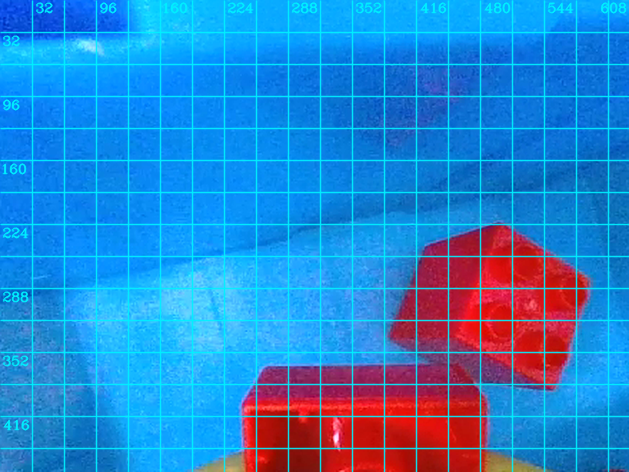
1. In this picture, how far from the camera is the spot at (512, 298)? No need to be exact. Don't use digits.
One hundred thirty-four millimetres
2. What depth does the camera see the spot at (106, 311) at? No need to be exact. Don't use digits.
One hundred forty-one millimetres
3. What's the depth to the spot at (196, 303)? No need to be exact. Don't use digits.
One hundred forty-eight millimetres
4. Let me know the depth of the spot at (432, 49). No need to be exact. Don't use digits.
Fifty-six millimetres
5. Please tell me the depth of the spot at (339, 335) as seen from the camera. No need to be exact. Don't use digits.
One hundred fifty-seven millimetres
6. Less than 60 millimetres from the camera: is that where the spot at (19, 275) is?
Nope
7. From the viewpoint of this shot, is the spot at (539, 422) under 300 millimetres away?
Yep
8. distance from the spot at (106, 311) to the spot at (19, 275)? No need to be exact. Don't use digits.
Thirty-four millimetres
